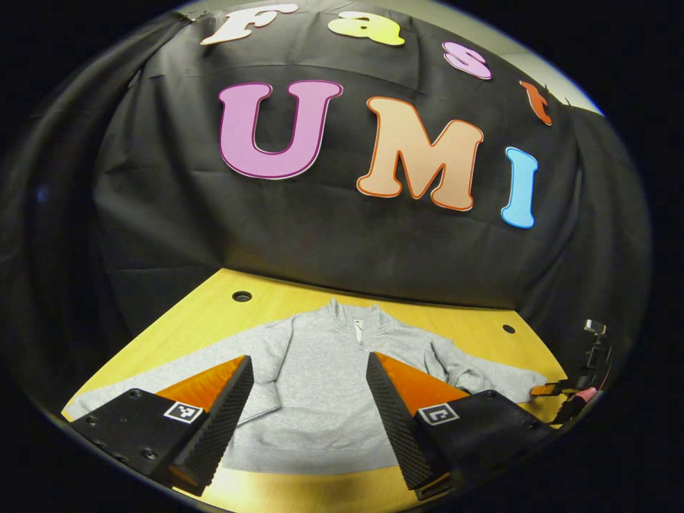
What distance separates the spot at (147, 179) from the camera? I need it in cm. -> About 45.3 cm.
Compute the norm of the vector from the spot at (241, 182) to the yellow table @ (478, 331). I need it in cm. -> About 80.0 cm.
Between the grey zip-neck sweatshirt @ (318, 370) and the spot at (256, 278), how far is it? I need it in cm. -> About 39.5 cm.
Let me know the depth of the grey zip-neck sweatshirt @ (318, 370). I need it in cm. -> About 35.7 cm.
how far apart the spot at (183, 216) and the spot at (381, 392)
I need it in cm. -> About 68.9 cm.
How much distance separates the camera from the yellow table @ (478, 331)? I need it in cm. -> About 53.9 cm.
